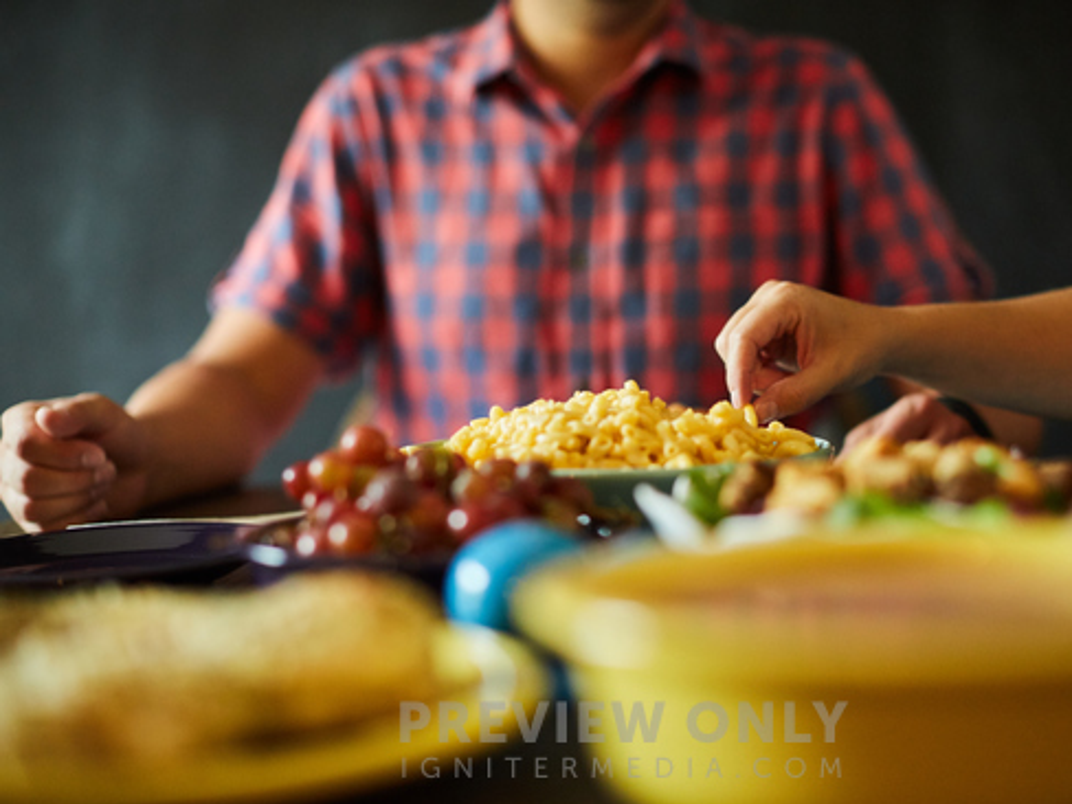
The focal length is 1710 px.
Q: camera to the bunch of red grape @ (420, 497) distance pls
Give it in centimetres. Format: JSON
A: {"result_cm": 90.3}
